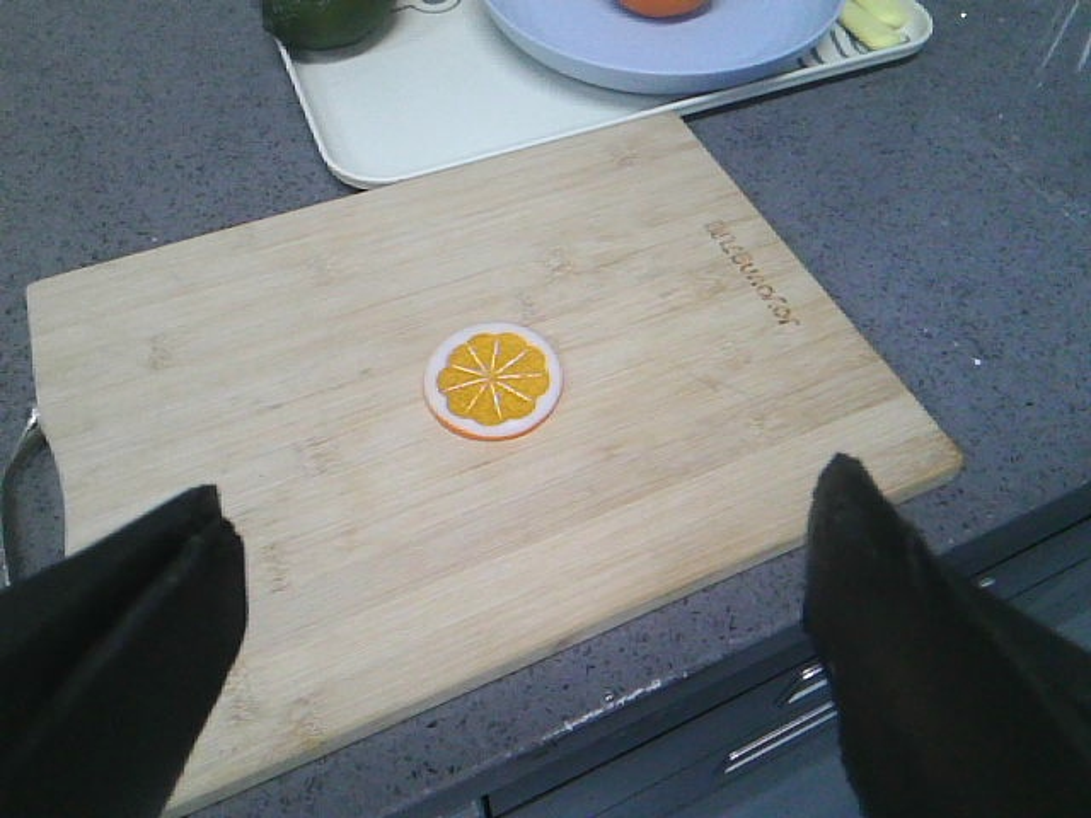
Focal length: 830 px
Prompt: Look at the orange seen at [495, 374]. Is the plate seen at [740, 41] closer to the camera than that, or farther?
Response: Farther

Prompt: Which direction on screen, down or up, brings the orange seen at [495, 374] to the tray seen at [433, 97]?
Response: Up

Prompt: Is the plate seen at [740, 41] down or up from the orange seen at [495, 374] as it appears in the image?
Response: Up

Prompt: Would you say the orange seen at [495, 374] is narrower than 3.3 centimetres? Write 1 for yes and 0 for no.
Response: 0

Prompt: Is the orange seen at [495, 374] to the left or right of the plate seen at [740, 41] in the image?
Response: Left

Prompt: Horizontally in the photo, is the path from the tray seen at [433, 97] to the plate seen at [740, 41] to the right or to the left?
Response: Right

